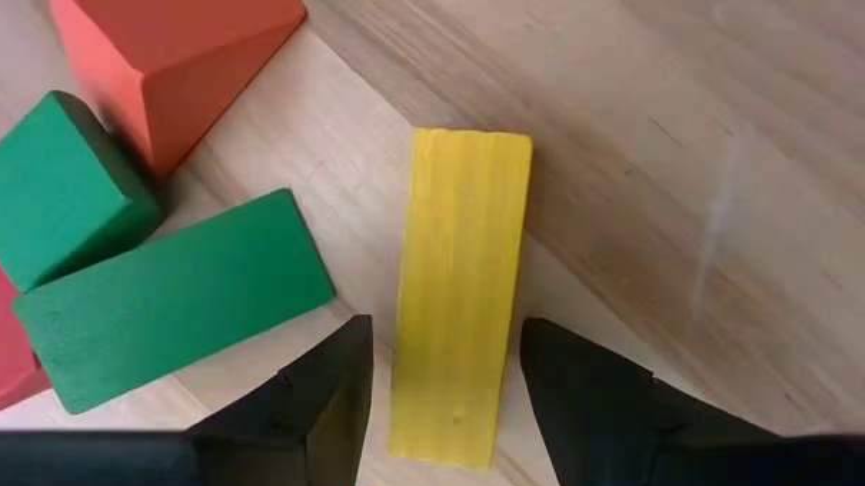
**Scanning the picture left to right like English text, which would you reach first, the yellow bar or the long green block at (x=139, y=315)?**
the long green block

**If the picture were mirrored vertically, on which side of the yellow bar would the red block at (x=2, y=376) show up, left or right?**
left

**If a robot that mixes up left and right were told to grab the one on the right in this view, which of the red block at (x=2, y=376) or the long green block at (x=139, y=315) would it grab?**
the red block

